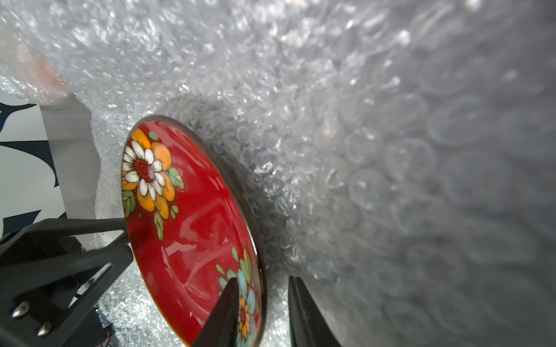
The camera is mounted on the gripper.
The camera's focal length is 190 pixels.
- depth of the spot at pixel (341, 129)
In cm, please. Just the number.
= 7.2
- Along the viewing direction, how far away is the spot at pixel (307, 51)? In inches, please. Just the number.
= 2.8
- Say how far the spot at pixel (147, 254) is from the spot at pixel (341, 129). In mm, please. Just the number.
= 186
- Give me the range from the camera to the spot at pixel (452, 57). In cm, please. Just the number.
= 5.3
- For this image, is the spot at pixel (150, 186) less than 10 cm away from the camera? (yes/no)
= no
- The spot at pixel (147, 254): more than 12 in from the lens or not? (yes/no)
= no
